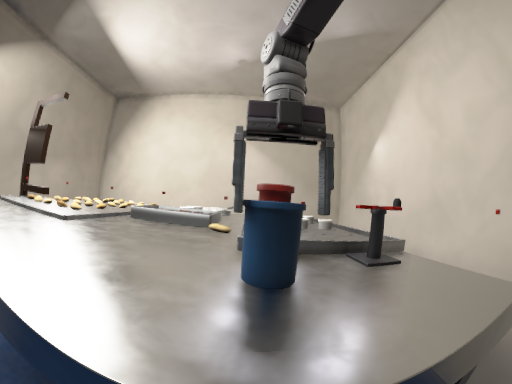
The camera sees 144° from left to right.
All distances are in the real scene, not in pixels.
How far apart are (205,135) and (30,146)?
188.7 centimetres

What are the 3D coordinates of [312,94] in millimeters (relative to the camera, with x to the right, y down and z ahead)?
(677, -1169, 2184)

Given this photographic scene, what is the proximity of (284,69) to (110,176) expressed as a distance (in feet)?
9.32

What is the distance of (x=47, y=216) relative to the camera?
1.414 ft

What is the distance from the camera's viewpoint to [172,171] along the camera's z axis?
90.54 inches

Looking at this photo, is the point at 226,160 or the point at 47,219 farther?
the point at 226,160

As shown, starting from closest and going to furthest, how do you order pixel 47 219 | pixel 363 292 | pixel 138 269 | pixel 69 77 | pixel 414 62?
pixel 363 292 → pixel 138 269 → pixel 47 219 → pixel 414 62 → pixel 69 77

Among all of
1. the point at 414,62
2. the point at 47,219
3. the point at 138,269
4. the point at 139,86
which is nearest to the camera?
the point at 138,269

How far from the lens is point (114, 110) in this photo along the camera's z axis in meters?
2.31

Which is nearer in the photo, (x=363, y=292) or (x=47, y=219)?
(x=363, y=292)

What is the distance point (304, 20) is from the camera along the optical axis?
211 mm

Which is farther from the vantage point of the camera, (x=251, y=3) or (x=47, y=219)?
(x=251, y=3)

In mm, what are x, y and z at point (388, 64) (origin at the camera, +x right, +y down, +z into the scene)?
(1170, -1126, 1278)

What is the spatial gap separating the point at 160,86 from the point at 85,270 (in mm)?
2575

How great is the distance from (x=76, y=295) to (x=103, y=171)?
2893 mm

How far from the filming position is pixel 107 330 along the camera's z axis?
10.7 centimetres

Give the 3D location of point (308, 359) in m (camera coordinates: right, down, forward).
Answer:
(0.040, 0.126, 0.113)

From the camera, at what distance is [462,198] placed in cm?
68.1

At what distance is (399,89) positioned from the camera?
1198 mm

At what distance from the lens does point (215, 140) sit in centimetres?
233.8

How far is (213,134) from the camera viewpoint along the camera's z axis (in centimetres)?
234.1

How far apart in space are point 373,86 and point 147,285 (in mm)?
2204

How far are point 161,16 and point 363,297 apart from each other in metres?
1.89
